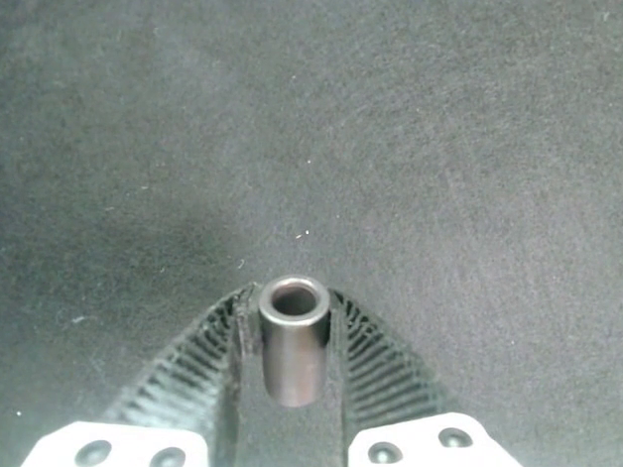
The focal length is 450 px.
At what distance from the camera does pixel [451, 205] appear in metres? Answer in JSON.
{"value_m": 0.183}

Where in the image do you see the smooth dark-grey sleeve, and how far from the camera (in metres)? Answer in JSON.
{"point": [294, 357], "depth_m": 0.119}

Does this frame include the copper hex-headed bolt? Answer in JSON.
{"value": false}

